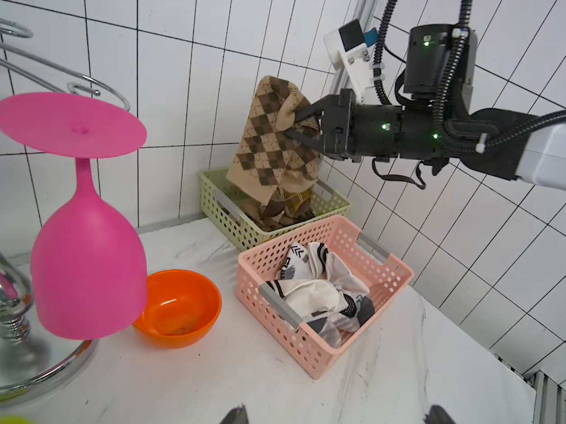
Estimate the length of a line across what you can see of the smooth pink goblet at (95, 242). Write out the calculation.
Actual span: about 17.9 cm
Opposite edges: (62, 93), (116, 332)
Span in the image = sqrt((116 - 62)^2 + (332 - 93)^2) = 245 px
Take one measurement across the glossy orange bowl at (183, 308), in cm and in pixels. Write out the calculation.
Actual span: about 10.7 cm
Opposite edges: (168, 347), (191, 271)
Span in the image = sqrt((191 - 168)^2 + (347 - 271)^2) = 79 px
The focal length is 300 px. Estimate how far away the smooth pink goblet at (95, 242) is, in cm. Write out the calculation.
Depth = focal length * actual span / span in the image = 300 * 17.9 / 245 = 21.9 cm
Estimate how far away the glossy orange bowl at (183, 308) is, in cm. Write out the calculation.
Depth = focal length * actual span / span in the image = 300 * 10.7 / 79 = 40.6 cm
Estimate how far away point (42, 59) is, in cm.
36.2
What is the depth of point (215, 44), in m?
0.50
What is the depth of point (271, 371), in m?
0.44
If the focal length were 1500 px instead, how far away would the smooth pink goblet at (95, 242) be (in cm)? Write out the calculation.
Depth = focal length * actual span / span in the image = 1500 * 17.9 / 245 = 109.6 cm
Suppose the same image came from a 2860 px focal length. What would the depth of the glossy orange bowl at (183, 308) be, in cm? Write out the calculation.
Depth = focal length * actual span / span in the image = 2860 * 10.7 / 79 = 387.4 cm
